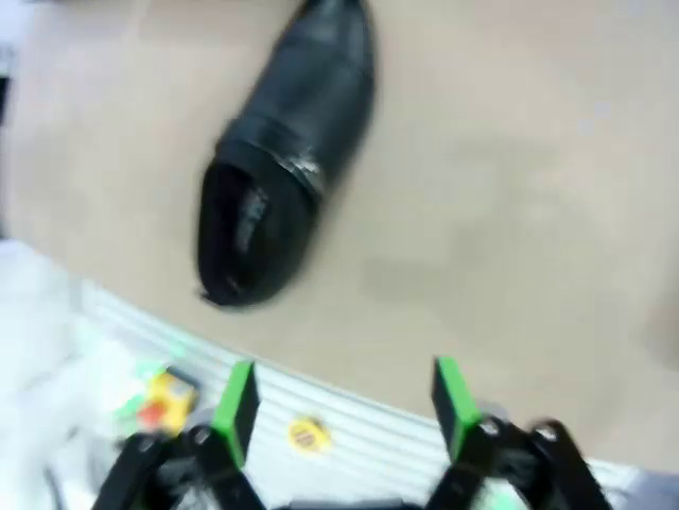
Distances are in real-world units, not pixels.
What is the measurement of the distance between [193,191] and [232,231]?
5.30 inches

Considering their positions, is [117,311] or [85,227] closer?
[85,227]

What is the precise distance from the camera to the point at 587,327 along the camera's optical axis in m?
0.289

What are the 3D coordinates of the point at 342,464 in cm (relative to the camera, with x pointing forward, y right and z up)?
(56.2, 0.4, -32.0)

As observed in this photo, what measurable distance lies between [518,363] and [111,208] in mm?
458

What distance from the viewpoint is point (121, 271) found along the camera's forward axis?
0.409 meters

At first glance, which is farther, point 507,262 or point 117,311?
point 117,311

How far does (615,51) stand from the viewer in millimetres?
224

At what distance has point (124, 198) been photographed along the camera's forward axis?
38.3cm

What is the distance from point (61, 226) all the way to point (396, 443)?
1.861 feet

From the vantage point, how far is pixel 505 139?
27.3cm

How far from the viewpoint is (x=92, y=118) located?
373mm

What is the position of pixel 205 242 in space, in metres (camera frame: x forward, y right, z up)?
(0.259, -0.094, 0.015)

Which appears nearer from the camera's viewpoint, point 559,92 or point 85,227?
point 559,92

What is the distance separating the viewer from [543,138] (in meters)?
0.264

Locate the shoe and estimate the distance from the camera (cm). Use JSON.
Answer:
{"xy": [285, 159], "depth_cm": 24.1}

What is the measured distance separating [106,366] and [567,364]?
2.219ft

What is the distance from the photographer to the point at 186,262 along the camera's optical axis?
14.91 inches
